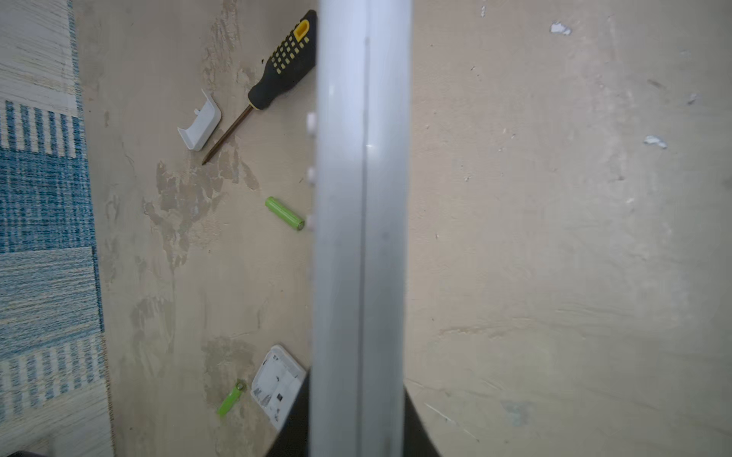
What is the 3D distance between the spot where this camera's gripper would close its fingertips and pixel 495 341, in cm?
12.6

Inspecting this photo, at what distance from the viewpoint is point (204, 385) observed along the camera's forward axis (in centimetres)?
29.3

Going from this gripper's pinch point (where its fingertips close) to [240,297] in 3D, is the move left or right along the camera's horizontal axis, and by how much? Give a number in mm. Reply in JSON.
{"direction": "left", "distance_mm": 116}

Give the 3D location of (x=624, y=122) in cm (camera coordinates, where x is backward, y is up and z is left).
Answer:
(-14.4, 5.1, -15.4)

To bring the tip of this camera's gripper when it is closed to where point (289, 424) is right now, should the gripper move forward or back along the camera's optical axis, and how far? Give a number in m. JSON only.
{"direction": "back", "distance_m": 0.038}

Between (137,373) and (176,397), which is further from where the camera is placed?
(137,373)

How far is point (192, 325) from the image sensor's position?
302mm

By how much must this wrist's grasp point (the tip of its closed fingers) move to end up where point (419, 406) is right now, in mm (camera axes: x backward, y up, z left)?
(-98, -80, -52)

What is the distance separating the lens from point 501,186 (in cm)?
17.0

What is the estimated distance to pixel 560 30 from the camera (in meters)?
0.156

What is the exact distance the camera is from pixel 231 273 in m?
0.274

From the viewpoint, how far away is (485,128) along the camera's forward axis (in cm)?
17.3

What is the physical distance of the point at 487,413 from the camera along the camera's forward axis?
173mm

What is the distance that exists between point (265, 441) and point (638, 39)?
0.403 m

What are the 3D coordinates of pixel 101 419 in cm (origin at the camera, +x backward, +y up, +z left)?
(-39.4, -28.7, 38.4)

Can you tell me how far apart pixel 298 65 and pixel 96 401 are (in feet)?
1.791

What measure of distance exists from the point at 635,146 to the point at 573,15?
0.081m

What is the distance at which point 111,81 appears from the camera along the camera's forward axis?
378 mm

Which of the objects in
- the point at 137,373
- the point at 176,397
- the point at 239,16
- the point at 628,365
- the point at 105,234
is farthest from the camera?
the point at 105,234

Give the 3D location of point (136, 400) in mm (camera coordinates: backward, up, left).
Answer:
(-352, -232, 295)

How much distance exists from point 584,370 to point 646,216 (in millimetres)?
89

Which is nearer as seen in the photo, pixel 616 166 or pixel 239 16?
pixel 616 166

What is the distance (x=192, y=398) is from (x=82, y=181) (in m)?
0.393

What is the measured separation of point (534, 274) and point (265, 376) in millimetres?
237

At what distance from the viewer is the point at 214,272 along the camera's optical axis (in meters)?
0.286

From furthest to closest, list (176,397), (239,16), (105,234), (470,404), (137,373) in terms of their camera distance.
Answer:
(105,234), (137,373), (176,397), (239,16), (470,404)

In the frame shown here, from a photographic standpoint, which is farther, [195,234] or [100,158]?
[100,158]
